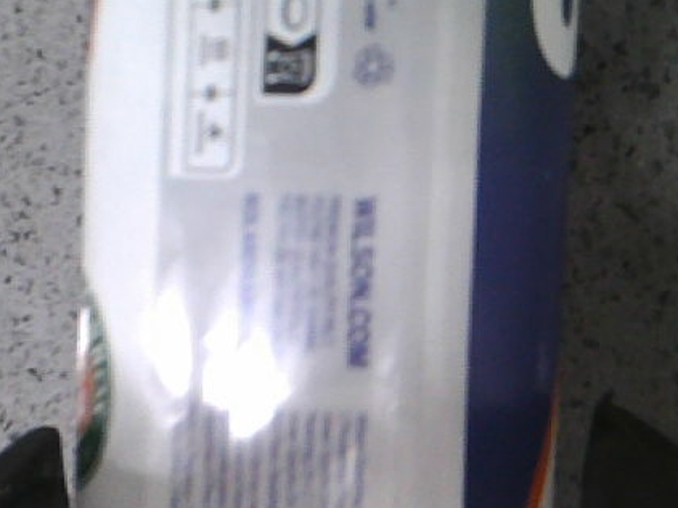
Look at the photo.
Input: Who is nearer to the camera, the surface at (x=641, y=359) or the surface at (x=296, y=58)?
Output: the surface at (x=296, y=58)
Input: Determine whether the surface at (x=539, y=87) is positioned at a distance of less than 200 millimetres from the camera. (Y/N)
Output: Y
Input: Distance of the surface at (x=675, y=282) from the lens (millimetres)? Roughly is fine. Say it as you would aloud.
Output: one hundred fifty millimetres
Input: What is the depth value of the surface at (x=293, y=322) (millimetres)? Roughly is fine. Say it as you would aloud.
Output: ninety-three millimetres
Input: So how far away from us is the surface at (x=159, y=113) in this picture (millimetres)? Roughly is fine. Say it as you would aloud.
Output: ninety-six millimetres
